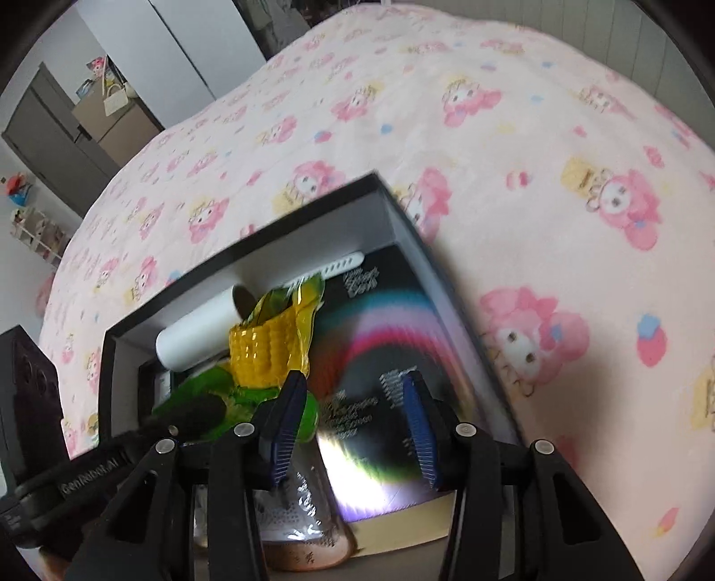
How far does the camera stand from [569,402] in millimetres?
124

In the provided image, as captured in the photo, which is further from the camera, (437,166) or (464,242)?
(437,166)

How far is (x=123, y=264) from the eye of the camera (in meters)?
0.397

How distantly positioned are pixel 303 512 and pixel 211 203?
42.5 cm

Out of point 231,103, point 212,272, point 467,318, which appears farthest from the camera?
point 231,103

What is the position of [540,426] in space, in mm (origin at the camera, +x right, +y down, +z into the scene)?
(118, 77, 133)

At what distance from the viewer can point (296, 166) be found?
0.339m

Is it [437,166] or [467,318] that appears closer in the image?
[467,318]

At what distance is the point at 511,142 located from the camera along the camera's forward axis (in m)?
0.198

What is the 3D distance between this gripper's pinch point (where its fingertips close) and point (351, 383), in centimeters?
4.7

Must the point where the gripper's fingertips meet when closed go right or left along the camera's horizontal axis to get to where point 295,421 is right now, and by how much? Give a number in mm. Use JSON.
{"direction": "left", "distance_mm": 23}

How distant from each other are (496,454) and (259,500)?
16.8cm

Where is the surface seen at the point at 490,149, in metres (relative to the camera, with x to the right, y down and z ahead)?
(0.132, -0.151, 0.212)

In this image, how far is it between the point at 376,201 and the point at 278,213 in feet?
0.560

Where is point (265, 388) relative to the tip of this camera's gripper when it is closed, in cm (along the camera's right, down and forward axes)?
(-5.3, 1.2, 2.2)

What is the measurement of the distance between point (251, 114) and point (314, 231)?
0.558 m

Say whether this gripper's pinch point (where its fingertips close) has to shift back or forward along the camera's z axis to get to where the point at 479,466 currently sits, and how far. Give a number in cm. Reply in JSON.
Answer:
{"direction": "back", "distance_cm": 6.9}

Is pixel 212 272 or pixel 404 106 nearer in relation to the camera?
pixel 212 272

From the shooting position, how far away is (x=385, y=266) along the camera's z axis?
0.207 m

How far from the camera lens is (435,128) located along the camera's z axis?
25.8 centimetres

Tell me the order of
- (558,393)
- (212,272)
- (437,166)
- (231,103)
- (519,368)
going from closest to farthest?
1. (558,393)
2. (519,368)
3. (212,272)
4. (437,166)
5. (231,103)

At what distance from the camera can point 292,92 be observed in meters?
0.479

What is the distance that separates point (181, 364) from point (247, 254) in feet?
0.380

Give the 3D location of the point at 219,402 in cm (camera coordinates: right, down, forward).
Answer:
(-7.9, 5.7, 14.0)

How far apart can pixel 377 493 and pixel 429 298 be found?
0.436ft

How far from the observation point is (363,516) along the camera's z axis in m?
0.133

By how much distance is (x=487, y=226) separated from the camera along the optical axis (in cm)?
19.9
